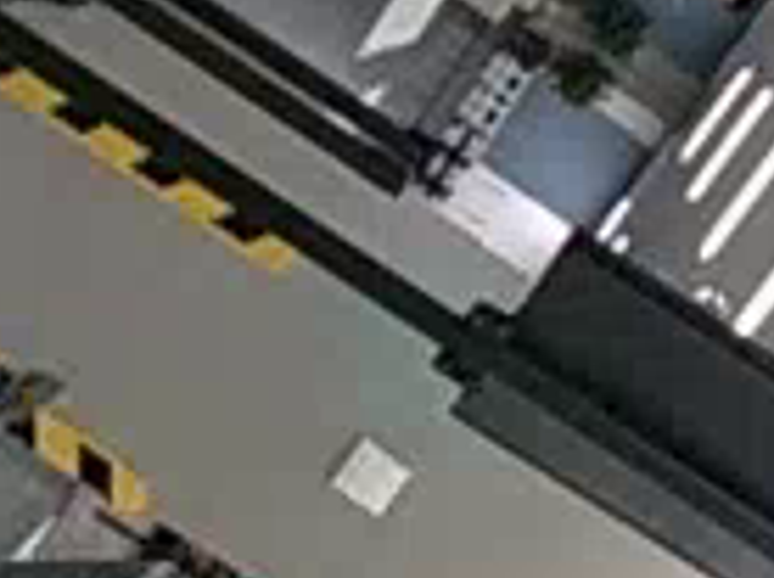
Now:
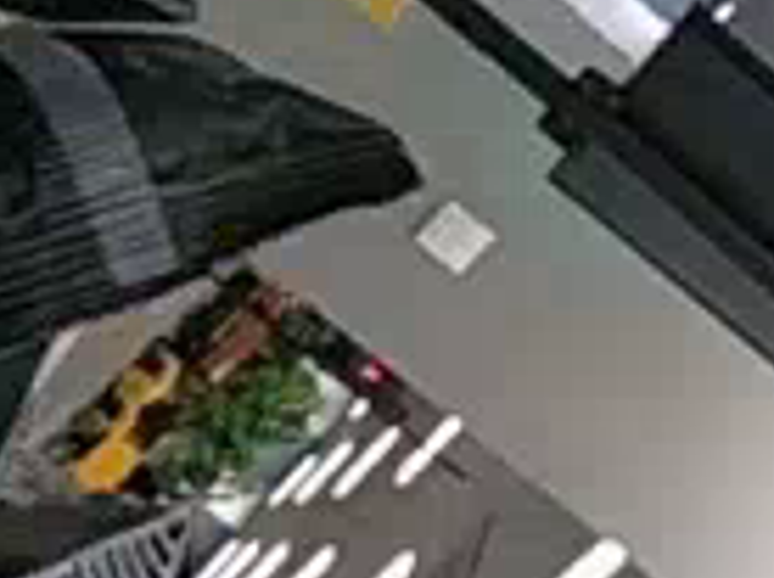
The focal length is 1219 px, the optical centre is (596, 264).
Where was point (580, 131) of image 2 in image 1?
[474, 367]
